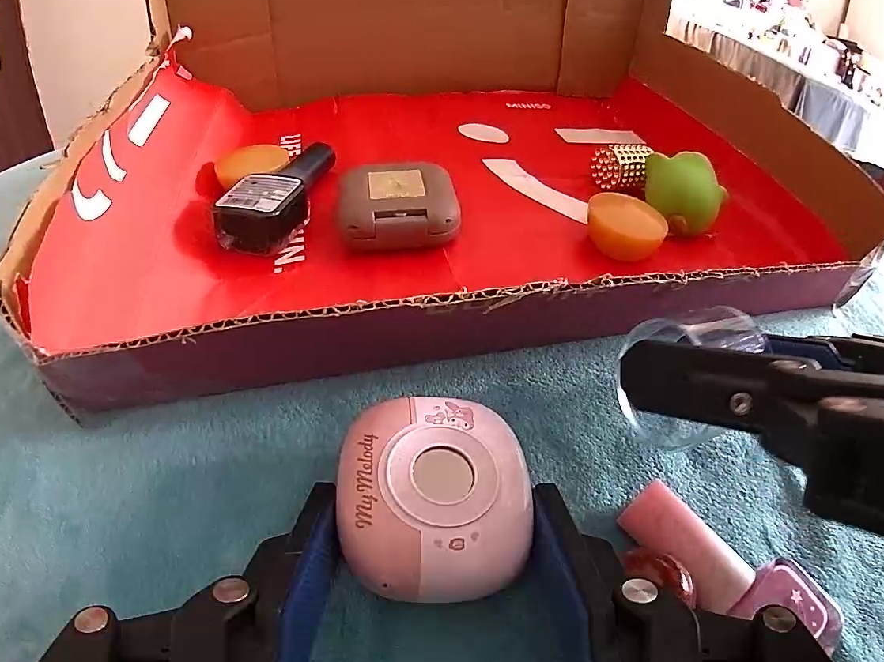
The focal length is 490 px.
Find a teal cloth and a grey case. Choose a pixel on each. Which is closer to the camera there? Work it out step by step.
Teal cloth: at (40, 500), depth ~ 11.7 cm
Grey case: at (398, 207), depth ~ 18.0 cm
Depths: 11.7 < 18.0
Closer: teal cloth
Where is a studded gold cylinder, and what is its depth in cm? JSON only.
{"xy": [618, 166], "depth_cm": 22.3}
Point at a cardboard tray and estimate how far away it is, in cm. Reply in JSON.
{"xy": [66, 374], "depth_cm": 11.2}
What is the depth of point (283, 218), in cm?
18.2
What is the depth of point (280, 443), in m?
0.139
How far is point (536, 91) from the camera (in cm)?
33.3
